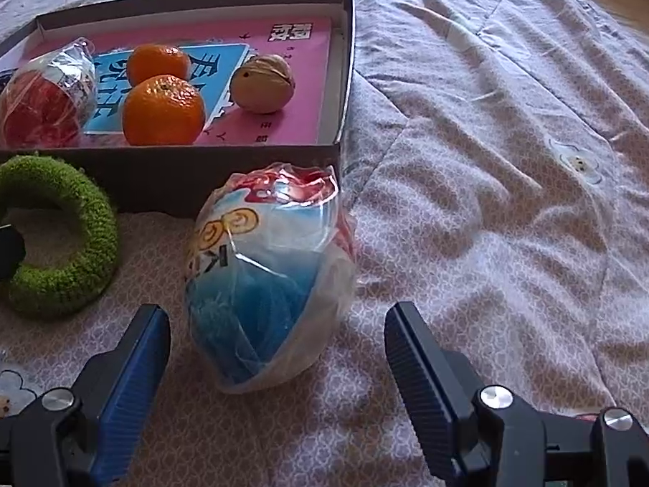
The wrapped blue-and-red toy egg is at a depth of 4.0 inches.
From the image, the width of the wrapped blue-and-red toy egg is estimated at 1.8 inches.
